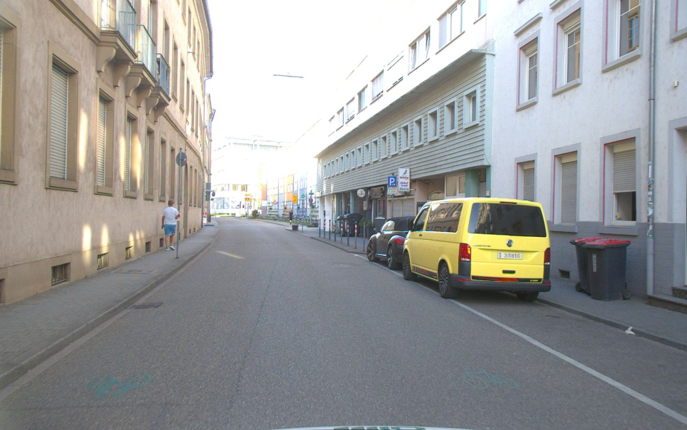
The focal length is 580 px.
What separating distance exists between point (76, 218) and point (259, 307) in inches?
183

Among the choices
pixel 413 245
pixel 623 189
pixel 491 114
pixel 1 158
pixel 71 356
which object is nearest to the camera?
pixel 71 356

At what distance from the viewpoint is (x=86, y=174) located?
12.0m

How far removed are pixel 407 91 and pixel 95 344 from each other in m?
22.6

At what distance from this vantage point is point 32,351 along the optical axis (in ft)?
19.8

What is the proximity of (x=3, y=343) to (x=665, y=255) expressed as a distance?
1010 centimetres

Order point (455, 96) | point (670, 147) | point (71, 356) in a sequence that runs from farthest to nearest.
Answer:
1. point (455, 96)
2. point (670, 147)
3. point (71, 356)

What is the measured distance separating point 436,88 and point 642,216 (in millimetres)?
13117

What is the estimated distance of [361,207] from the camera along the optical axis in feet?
121

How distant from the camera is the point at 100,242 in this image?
13142mm

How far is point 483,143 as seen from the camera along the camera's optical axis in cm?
1825

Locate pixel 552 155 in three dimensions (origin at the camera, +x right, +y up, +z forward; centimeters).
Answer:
(507, 132, 1436)

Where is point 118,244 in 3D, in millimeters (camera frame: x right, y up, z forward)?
(-5915, -814, 14855)

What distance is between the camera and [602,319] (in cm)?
932

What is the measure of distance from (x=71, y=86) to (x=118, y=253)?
4841 mm

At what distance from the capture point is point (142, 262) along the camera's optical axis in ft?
53.0

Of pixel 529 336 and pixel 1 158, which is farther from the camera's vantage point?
pixel 1 158

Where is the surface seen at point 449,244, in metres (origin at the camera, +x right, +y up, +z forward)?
(1.92, -0.61, 11.11)

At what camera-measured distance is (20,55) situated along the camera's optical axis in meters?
8.77

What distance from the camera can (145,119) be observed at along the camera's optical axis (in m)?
17.9

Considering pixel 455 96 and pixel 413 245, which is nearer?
pixel 413 245

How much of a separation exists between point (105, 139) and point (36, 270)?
532 cm

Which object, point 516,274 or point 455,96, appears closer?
point 516,274
